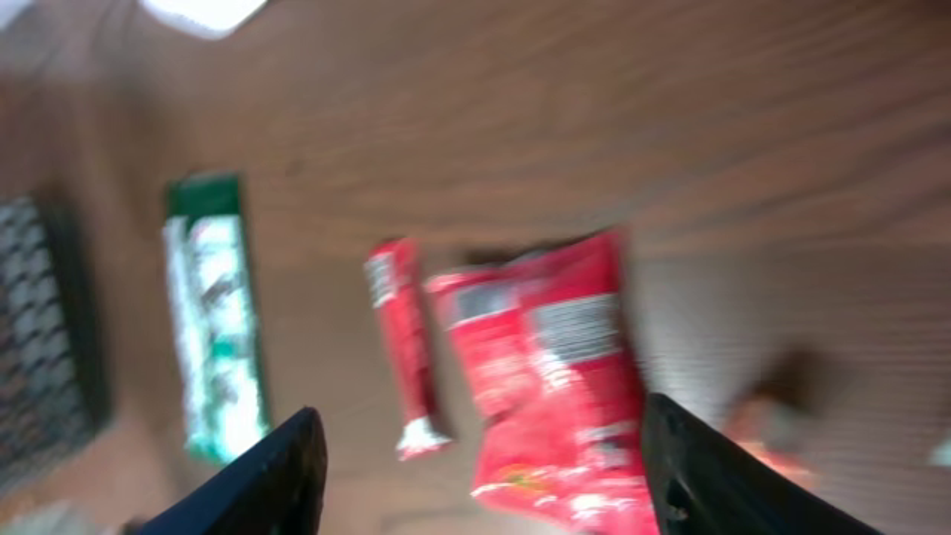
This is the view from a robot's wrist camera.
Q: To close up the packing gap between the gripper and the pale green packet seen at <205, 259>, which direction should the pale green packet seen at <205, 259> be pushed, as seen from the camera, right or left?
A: right
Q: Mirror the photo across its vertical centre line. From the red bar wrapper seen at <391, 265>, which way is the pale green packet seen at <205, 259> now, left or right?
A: right
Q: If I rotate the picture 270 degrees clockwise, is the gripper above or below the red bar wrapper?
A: above
